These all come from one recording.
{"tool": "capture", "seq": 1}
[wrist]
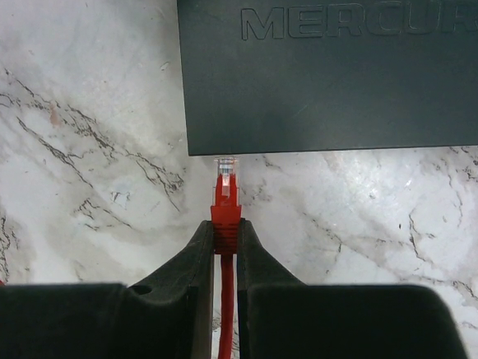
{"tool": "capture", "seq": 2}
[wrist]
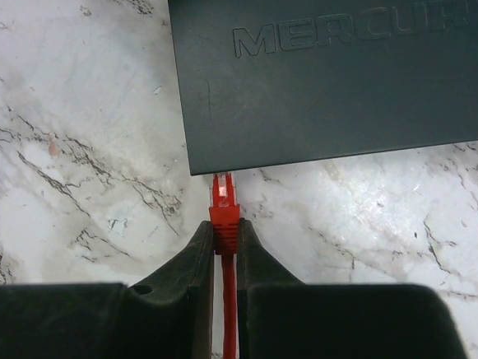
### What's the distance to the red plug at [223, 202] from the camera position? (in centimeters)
14.3 centimetres

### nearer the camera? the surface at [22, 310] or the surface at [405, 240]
The surface at [22, 310]

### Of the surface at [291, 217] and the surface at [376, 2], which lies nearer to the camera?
The surface at [376, 2]

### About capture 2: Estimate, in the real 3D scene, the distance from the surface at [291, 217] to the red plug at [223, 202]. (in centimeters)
3.6 centimetres

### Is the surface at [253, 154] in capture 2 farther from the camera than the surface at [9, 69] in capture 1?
No

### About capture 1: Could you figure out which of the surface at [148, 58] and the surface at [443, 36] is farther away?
The surface at [148, 58]

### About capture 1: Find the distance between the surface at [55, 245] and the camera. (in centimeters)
17.3 centimetres

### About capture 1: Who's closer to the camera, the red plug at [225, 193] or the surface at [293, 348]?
The surface at [293, 348]

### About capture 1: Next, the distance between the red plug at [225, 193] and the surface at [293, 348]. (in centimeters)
10.7 centimetres

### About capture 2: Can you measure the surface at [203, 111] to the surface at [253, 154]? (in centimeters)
2.7 centimetres

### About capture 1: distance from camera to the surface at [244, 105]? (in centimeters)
13.1 centimetres

